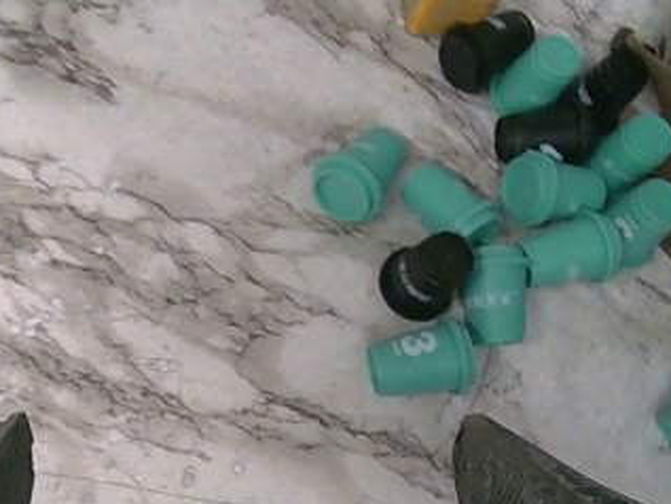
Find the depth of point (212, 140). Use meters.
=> 0.415
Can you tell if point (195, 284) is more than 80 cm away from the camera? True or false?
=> False
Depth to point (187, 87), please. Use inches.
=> 16.7
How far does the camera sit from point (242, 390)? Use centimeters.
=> 36.8
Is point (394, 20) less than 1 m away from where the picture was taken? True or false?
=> True
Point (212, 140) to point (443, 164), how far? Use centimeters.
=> 11.9
